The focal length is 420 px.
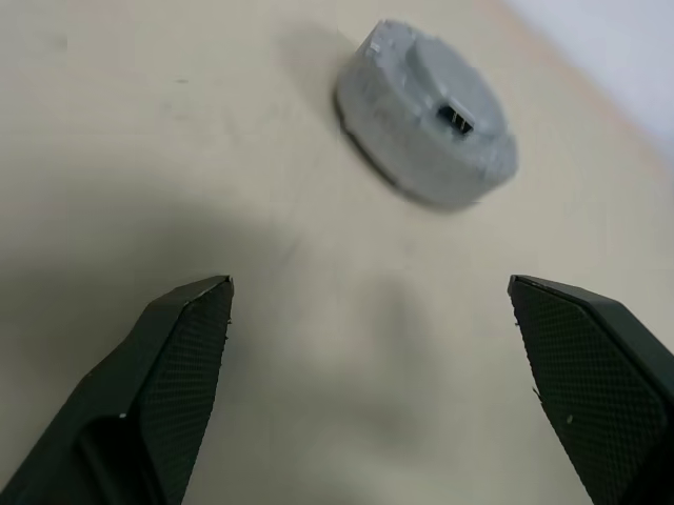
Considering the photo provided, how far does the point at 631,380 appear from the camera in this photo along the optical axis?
6.2 centimetres

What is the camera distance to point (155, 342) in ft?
0.212

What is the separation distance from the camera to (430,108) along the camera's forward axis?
16.3 centimetres

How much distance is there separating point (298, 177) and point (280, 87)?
0.049 m

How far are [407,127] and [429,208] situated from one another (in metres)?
0.048

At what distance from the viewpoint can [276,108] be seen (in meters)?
0.168

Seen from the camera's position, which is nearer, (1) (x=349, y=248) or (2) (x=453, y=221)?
(1) (x=349, y=248)

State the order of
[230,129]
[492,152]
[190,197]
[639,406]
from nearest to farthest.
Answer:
1. [639,406]
2. [190,197]
3. [230,129]
4. [492,152]

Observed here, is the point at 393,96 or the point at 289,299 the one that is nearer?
the point at 289,299

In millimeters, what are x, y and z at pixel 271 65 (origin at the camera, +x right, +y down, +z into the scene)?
(-29, -85, 181)

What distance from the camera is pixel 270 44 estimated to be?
0.616ft

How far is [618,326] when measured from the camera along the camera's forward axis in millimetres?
69

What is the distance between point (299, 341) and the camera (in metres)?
0.118

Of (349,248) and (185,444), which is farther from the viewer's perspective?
(349,248)

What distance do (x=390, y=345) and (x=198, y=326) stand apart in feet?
0.245

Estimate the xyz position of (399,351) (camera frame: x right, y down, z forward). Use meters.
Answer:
(0.021, 0.031, 0.136)

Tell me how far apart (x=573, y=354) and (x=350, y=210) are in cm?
10.1

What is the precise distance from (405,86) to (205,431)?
140 millimetres

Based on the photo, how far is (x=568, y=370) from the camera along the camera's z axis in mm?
78

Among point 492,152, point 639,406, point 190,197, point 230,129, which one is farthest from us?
point 492,152

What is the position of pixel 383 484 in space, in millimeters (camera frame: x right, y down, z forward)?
(12, 59, 107)

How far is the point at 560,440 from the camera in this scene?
0.081 metres
